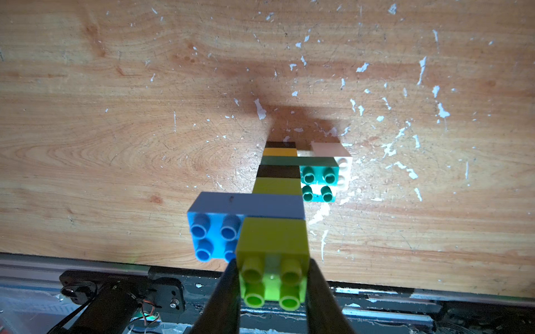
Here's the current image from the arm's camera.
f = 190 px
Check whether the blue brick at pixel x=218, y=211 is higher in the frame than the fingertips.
Yes

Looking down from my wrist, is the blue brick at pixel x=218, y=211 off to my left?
Yes

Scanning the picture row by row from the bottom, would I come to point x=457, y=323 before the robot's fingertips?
Yes

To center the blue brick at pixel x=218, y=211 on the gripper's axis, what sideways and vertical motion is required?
Left by 25 mm / up by 27 mm

